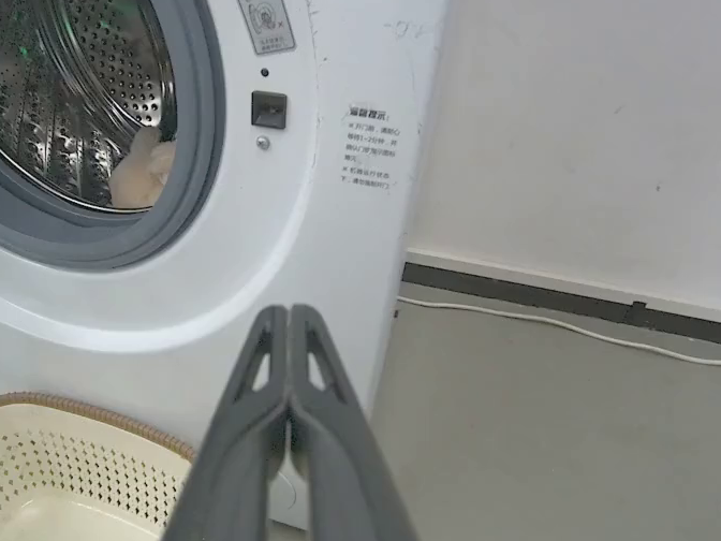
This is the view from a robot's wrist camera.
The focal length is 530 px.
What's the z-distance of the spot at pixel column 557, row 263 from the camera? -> 93 cm
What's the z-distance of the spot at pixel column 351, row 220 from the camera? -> 34 cm
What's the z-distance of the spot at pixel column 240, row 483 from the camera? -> 7 cm
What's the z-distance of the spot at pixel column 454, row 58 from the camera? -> 79 cm
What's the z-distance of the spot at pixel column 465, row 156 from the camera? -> 86 cm
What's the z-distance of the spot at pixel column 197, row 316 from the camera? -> 43 cm
